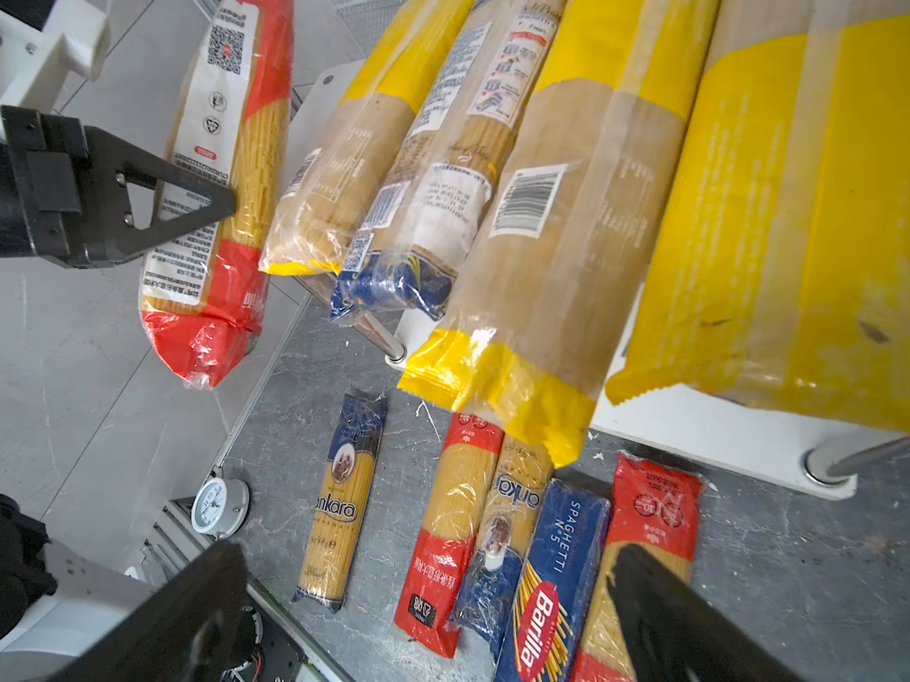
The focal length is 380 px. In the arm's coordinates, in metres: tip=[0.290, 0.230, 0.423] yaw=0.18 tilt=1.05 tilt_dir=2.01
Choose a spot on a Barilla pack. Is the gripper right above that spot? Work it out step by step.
Barilla pack: at (555, 586)
Spot straight below the gripper: (568, 571)
Gap right in the image ≈ -0.014 m
Gap up in the image ≈ -0.012 m
Image right, in the arm's axes = (cos(yaw), sin(yaw)) = (cos(0.18), sin(0.18)) = (0.984, 0.179)
Image up, in the arm's axes = (-sin(yaw), cos(yaw)) = (-0.179, 0.984)
Move = gap right · image right + gap up · image up = -0.014 · (0.984, 0.179) + (-0.012) · (-0.179, 0.984) = (-0.012, -0.014) m
Goal = tip + move = (0.290, 0.230) + (-0.012, -0.014) = (0.278, 0.216) m
Length of the move = √((-0.012)² + (-0.014)²) = 0.018 m
Lined up (within 0.02 m)? 0.018 < 0.02, so yes
